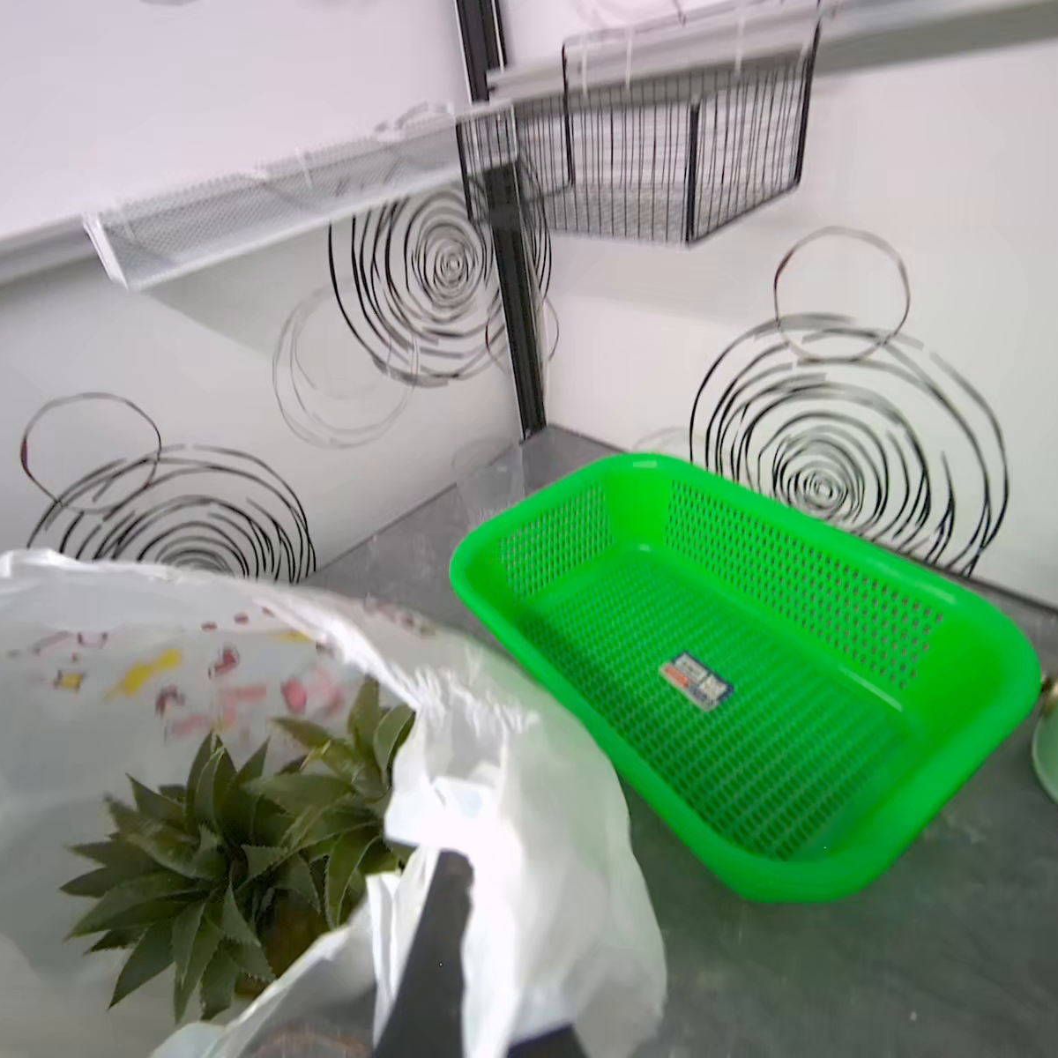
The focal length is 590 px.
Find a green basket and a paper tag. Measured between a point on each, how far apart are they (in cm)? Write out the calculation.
Green basket: pixel (794, 685), depth ≈ 47.9 cm
Paper tag: pixel (700, 685), depth ≈ 49.6 cm
Offset across the image ≈ 7.0 cm
Depth offset = 49.6 - 47.9 = 1.7 cm
Total distance = √(offset across the image² + depth offset²) = √(7.0² + 1.7²) = 7.2 cm
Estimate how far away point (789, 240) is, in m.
0.567
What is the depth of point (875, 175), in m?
0.492
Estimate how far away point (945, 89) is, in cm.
43.5
